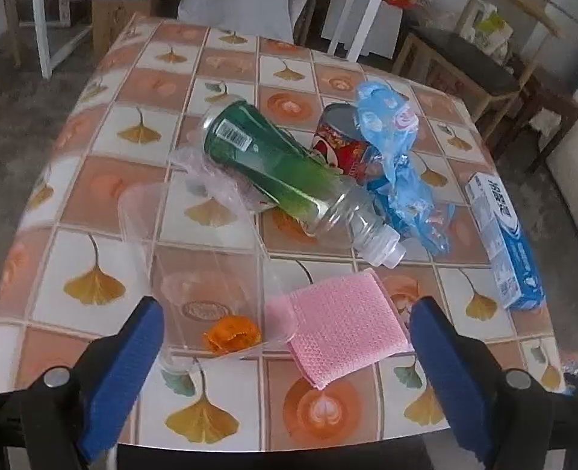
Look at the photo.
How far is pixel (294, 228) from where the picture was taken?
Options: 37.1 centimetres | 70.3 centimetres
37.1 centimetres
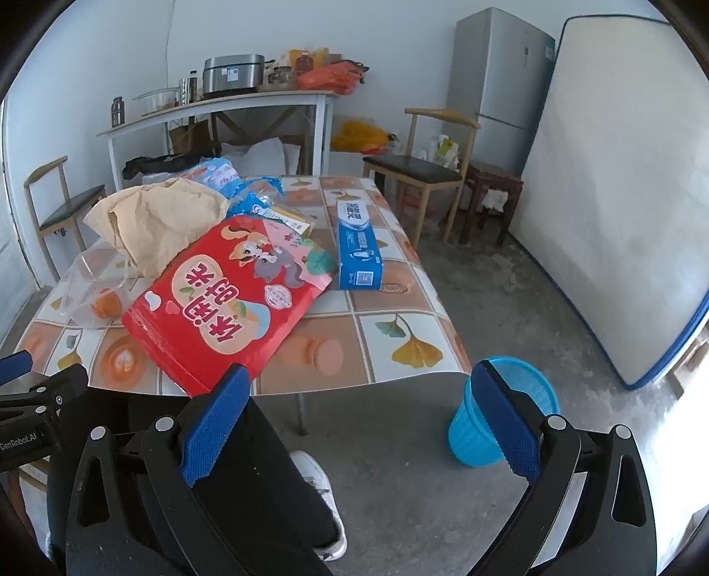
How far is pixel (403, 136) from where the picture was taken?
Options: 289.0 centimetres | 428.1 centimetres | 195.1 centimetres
195.1 centimetres
